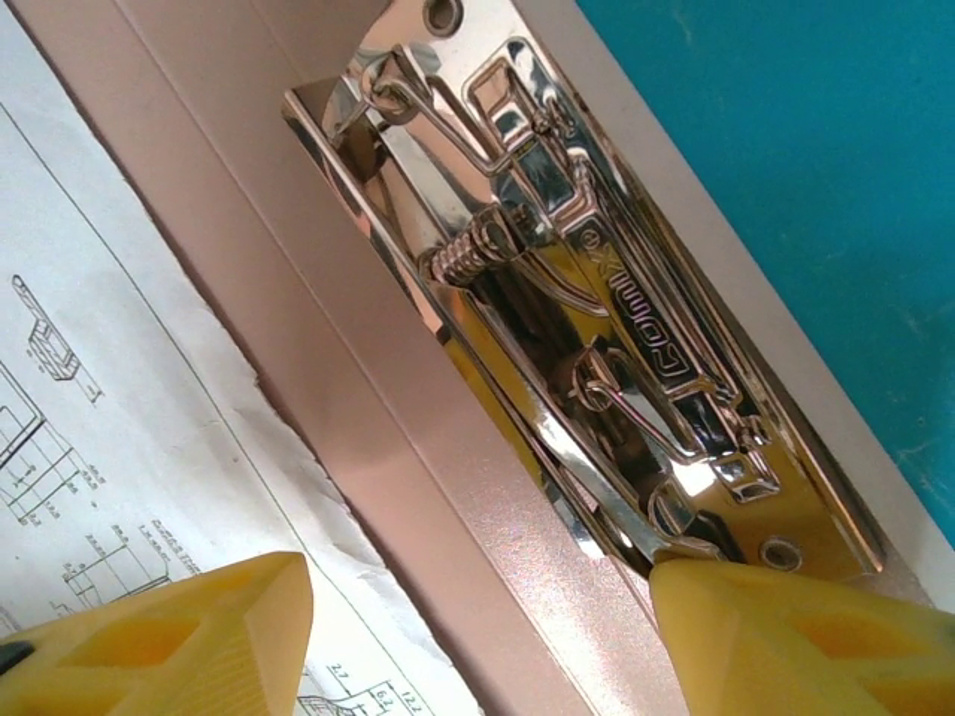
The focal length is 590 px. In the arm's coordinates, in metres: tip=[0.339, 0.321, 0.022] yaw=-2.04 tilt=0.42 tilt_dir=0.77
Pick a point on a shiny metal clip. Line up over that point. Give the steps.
Shiny metal clip: pixel (584, 297)
Where the gripper would land: (510, 547)
Offset right in the image: about 0.013 m
Offset up in the image: about 0.046 m
Image right, in the arm's axes = (cos(yaw), sin(yaw)) = (cos(-2.04), sin(-2.04)) = (-0.452, -0.892)
Image up, in the arm's axes = (-sin(yaw), cos(yaw)) = (0.892, -0.452)
Move = offset right * image right + offset up * image up = 0.013 * (-0.452, -0.892) + 0.046 * (0.892, -0.452) = (0.035, -0.032) m
New position = tip + move = (0.339, 0.321) + (0.035, -0.032) = (0.374, 0.289) m
Length of the move = sqrt(0.035^2 + (-0.032)^2) = 0.047 m
Lined up to begin with (within 0.02 m)? 0.047 >= 0.02, so no
